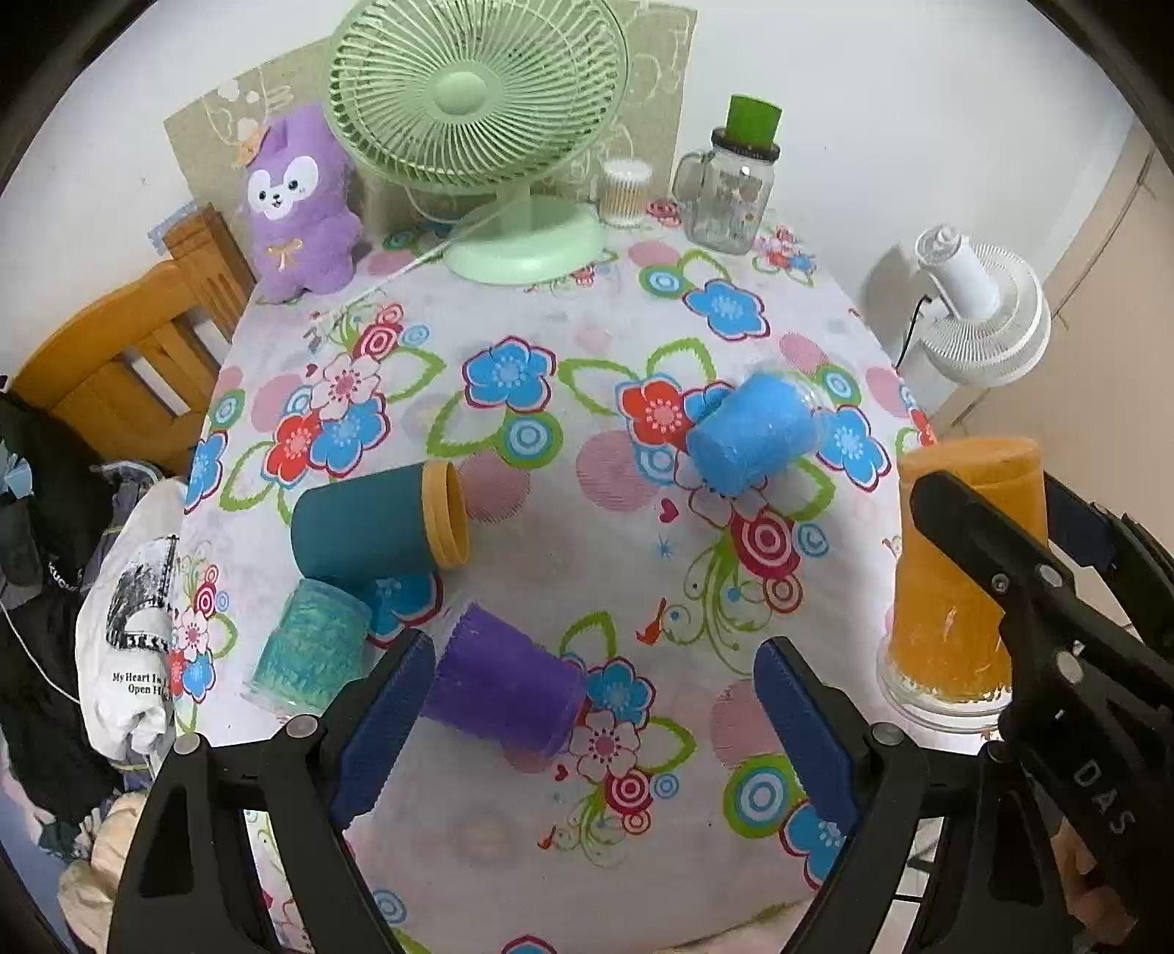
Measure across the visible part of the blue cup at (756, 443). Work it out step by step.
Real size: about 6.2 cm
Edge pixels: (725, 396), (777, 474)
Size in pixels = sqrt((777 - 725)^2 + (474 - 396)^2) = 94 px
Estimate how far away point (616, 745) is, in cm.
24.2
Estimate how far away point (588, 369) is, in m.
0.353
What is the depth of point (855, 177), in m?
0.461
